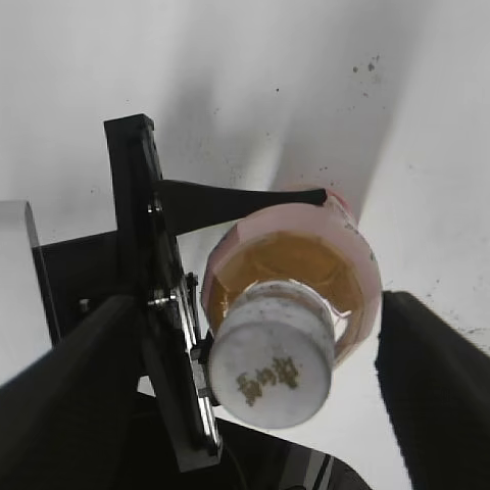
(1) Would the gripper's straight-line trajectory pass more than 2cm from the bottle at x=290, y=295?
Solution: No
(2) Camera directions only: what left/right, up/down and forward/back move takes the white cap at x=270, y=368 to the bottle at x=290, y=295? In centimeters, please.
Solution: 0.5 to the right, 1.6 up, 0.7 forward
